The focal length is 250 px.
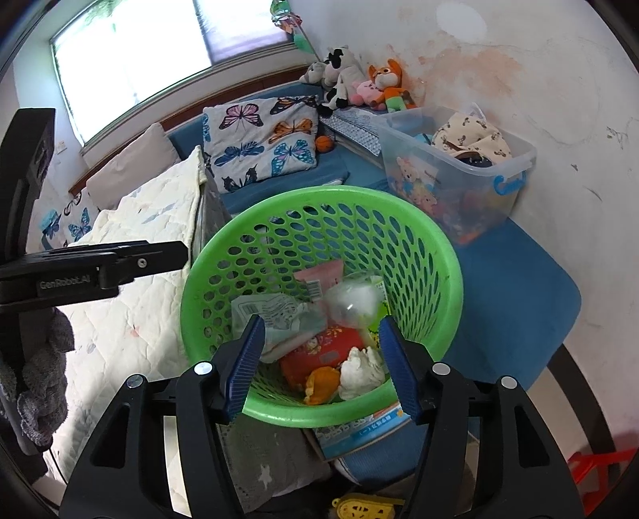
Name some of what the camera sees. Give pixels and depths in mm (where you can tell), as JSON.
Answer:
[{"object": "orange scrap", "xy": [320, 383], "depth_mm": 239}, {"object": "booklet", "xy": [359, 431], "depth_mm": 303}, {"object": "green perforated basket", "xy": [435, 247], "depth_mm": 216}, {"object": "red packet", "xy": [320, 349], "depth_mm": 284}, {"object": "pink wrapper", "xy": [321, 276], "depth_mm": 363}, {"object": "clear storage bin", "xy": [460, 175]}]

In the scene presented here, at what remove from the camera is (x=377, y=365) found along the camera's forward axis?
0.243 m

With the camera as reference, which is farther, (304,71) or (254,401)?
(304,71)

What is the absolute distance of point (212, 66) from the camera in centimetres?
135.3

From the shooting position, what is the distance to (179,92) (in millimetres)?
1321

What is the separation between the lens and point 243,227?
0.295m

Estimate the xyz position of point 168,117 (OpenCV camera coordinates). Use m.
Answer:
(-0.972, -0.888, 1.148)

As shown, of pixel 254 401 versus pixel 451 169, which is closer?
pixel 254 401

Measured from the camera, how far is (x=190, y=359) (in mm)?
176

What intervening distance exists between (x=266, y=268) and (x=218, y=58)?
6.568 feet

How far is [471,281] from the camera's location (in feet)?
1.644

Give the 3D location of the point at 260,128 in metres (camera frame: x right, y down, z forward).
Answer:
(-0.293, -0.614, 1.035)

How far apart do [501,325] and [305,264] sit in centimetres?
43.2

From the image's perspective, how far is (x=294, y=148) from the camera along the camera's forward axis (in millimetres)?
1029

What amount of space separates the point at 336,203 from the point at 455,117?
0.486 m

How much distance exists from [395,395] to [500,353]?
16.11 inches

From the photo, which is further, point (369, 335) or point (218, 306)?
point (369, 335)

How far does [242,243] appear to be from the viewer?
0.300 metres
